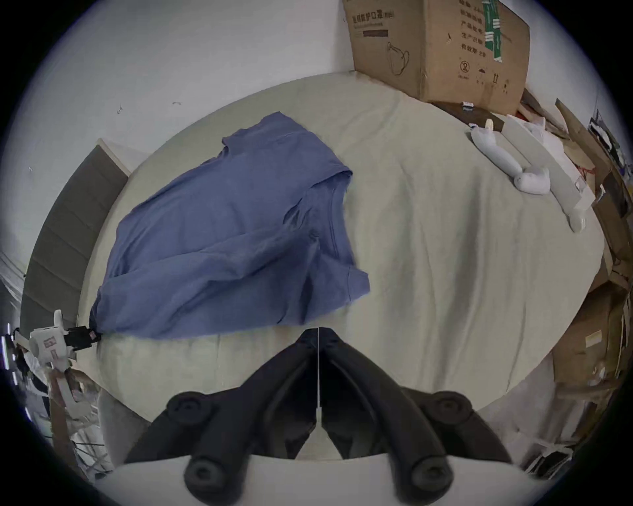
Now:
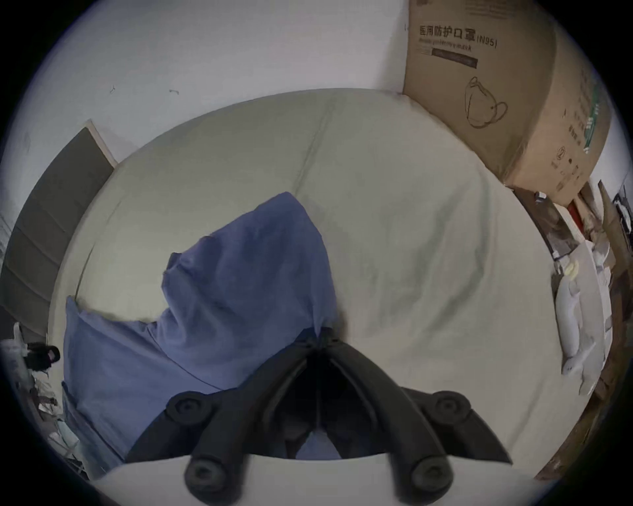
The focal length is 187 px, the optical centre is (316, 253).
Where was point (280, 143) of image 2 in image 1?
[269, 112]
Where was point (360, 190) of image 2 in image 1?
[314, 117]
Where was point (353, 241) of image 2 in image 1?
[311, 131]
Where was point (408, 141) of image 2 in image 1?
[347, 94]
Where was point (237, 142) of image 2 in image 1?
[242, 119]
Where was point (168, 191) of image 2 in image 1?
[202, 150]
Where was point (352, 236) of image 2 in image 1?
[310, 129]
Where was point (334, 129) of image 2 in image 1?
[300, 100]
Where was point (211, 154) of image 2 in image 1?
[226, 128]
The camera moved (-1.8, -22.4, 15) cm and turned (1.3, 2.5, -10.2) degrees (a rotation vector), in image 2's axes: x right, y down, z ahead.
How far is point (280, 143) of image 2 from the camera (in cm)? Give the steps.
Same point in image 1: (269, 112)
Lens distortion: too large to triangulate
Estimated depth ~ 28.6 cm
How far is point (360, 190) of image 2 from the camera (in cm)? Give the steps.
Same point in image 1: (314, 117)
Lens distortion: too large to triangulate
Estimated depth ~ 21.1 cm
